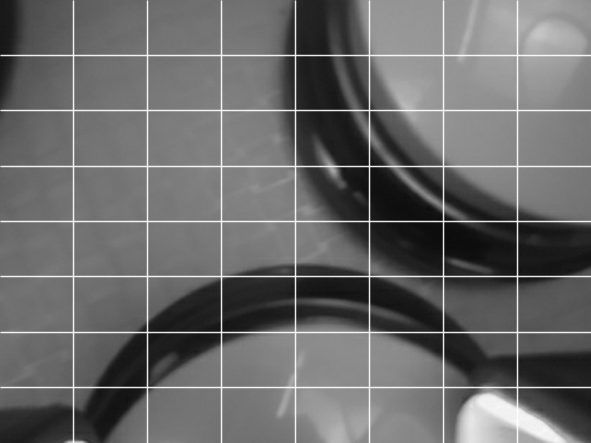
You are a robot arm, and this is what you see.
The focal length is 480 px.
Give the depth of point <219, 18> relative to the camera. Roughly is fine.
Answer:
Around 104 millimeters
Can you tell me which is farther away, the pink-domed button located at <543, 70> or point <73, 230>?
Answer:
Point <73, 230>
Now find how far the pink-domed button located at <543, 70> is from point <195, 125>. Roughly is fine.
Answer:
Around 65 millimeters
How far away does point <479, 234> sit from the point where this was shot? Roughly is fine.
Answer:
Around 78 millimeters
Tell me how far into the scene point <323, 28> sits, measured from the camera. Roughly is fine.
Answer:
Around 81 millimeters
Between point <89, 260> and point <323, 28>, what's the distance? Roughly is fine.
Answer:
Around 63 millimeters
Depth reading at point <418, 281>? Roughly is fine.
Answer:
Around 99 millimeters
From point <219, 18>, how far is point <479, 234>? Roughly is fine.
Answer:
Around 69 millimeters
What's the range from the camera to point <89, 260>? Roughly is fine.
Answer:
Around 97 millimeters
